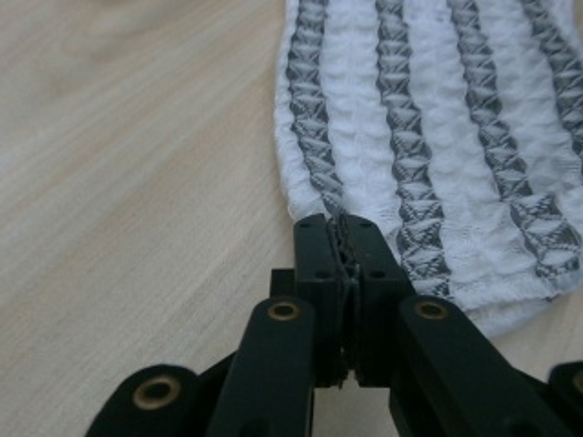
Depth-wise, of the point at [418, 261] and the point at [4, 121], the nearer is the point at [418, 261].
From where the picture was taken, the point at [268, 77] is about 16.2 cm away.
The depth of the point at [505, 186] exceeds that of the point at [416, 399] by 7.0 cm.
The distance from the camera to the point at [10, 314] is 11.3 cm.
